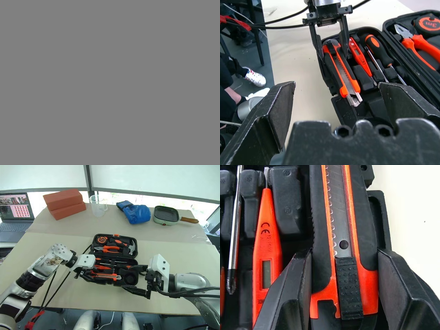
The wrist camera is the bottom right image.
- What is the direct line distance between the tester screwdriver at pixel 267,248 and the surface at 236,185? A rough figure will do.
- about 54 mm
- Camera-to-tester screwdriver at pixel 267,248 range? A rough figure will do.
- about 102 mm
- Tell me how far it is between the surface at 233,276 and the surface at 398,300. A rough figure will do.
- about 93 mm
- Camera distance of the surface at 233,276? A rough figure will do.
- about 101 mm
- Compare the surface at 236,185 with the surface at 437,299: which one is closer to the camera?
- the surface at 437,299
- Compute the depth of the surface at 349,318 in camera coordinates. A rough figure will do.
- about 89 mm
